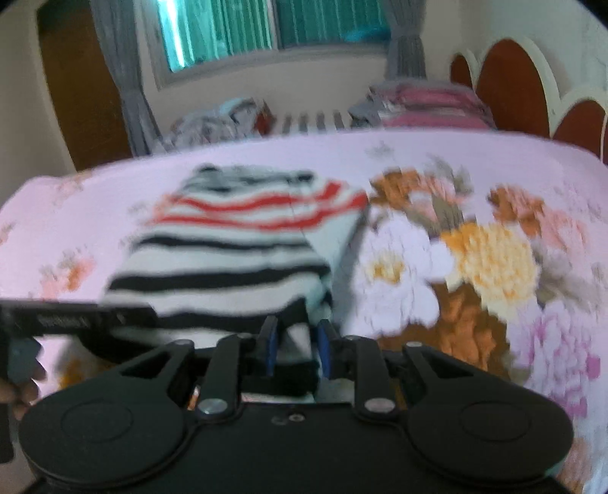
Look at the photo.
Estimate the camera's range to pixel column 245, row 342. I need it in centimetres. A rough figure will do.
10 cm
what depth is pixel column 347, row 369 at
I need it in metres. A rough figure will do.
0.09 m
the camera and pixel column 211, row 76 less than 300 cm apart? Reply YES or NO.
YES
